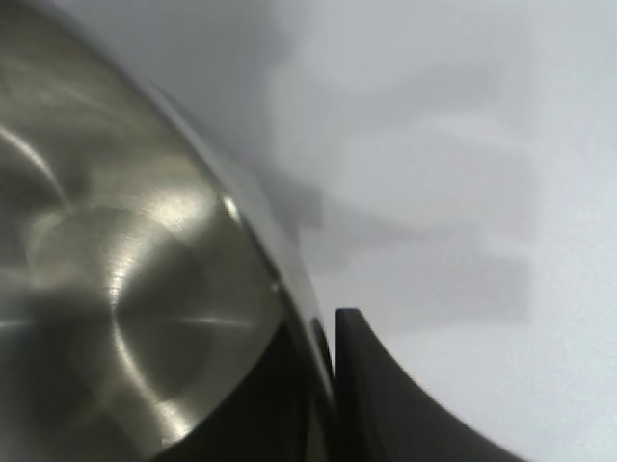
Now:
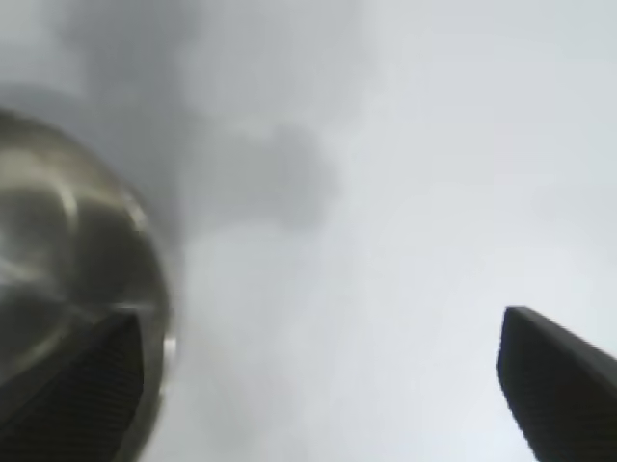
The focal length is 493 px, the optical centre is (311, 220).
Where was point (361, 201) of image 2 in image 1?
out of view
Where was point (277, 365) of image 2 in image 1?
out of view
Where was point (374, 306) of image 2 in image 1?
out of view
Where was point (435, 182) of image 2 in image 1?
out of view
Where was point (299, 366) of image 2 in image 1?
out of view
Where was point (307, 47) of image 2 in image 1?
out of view
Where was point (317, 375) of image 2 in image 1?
out of view
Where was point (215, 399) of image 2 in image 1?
out of view
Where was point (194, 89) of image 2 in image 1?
out of view
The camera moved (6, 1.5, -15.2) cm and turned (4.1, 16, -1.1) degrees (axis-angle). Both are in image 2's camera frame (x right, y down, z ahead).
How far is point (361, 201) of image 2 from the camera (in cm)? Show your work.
In image 1: out of view, so can't triangulate
Depth by eye ≈ 31.3 cm
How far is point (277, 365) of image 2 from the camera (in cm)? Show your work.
In image 1: out of view, so can't triangulate
Depth by eye ≈ 31.6 cm
